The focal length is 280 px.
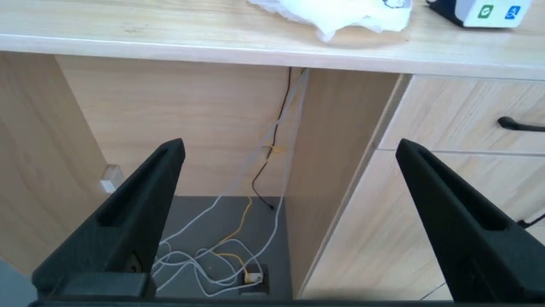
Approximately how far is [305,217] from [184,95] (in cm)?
54.4

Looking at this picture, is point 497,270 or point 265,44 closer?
point 497,270

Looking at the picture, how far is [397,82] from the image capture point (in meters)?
0.37

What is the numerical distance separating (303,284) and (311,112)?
0.53 m

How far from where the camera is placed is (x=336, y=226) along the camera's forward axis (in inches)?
23.88

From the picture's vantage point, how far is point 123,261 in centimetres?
7.7

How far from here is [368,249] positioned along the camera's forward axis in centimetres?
69.0

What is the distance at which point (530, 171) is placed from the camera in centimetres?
49.7

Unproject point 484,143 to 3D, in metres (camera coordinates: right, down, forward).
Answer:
(0.331, -0.021, 0.439)

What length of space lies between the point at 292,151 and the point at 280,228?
350mm

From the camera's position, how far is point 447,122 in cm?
40.4

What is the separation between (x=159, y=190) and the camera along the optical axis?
0.10 meters

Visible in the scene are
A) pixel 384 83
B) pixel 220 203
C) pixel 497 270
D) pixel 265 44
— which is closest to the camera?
pixel 497 270

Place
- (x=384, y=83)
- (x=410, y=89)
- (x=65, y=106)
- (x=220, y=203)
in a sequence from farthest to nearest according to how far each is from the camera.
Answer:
(x=220, y=203)
(x=65, y=106)
(x=384, y=83)
(x=410, y=89)

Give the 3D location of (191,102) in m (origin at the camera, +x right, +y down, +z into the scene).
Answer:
(-0.269, -0.179, 0.928)

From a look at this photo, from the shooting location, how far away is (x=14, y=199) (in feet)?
2.24

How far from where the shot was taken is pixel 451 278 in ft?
0.31

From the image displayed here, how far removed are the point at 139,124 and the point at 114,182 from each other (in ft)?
0.93

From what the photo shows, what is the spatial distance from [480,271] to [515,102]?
1.388 feet

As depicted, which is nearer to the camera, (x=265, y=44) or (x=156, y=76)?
(x=265, y=44)

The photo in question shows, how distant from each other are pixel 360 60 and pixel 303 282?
749 mm

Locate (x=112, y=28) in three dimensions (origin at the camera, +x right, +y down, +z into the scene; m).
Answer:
(-0.182, -0.146, 0.318)

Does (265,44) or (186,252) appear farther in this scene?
(186,252)
